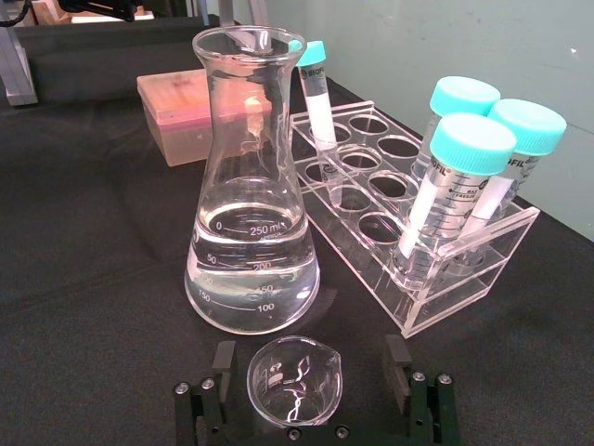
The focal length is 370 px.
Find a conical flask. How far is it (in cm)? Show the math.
Pixel: (250, 251)
Endpoints: (252, 25), (252, 334)
Size in pixels = 334 - 25 = 309 px
Actual size: about 15.7 cm
Depth = focal length * actual size / size in pixels = 370 * 15.7 / 309 = 18.8 cm
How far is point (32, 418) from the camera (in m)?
0.175
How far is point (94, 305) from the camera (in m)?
0.222
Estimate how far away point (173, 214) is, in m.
0.287
